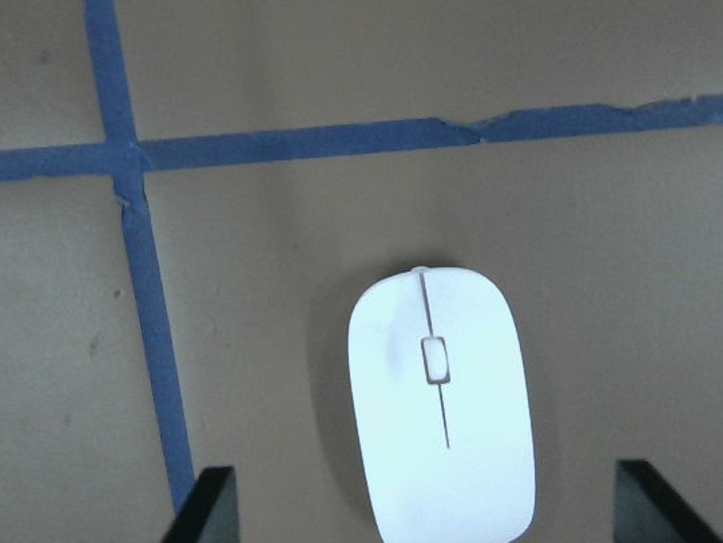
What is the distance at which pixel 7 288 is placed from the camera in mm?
212

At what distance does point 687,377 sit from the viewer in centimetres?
22.6

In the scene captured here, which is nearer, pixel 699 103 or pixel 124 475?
pixel 699 103

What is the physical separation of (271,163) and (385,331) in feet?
0.215

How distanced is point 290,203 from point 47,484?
0.140m

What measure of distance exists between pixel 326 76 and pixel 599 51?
0.087m

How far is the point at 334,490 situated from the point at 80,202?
137mm

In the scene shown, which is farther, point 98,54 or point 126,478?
point 126,478

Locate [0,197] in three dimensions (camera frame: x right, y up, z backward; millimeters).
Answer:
(-117, 24, -203)

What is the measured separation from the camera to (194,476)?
23.5 centimetres

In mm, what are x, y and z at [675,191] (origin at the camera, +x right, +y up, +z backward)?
(106, 27, -206)

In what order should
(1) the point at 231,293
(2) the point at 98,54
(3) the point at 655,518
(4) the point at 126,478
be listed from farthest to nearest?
(4) the point at 126,478, (1) the point at 231,293, (2) the point at 98,54, (3) the point at 655,518

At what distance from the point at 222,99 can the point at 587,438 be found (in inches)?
6.96

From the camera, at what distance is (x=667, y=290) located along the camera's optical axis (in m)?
0.216

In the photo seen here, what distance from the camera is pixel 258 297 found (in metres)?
0.215

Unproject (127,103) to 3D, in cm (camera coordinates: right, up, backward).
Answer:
(-7.3, 5.3, -19.6)

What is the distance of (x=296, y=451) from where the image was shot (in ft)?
0.762

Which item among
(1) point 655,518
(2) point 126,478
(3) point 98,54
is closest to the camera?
(1) point 655,518

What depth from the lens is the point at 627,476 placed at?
0.450ft

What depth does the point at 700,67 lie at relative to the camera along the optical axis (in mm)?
194

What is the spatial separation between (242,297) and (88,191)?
0.060m

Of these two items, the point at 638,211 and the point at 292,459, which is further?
the point at 292,459

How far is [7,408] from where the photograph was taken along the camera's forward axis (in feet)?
0.739
